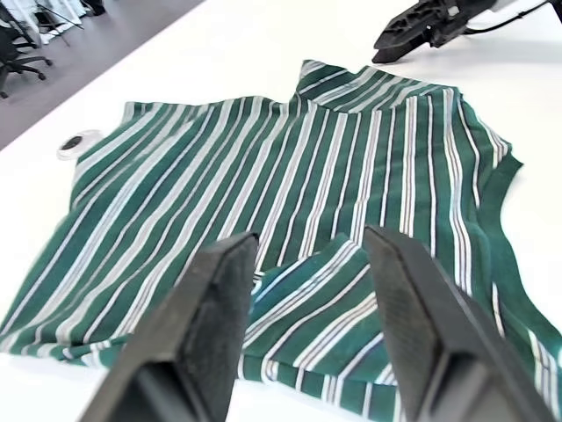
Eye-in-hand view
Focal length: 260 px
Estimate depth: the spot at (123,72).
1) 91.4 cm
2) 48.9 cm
2
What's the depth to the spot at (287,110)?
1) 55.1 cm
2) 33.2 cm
2
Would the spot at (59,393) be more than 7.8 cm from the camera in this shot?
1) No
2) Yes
2
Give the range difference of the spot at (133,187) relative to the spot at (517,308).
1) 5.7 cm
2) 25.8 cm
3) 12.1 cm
3
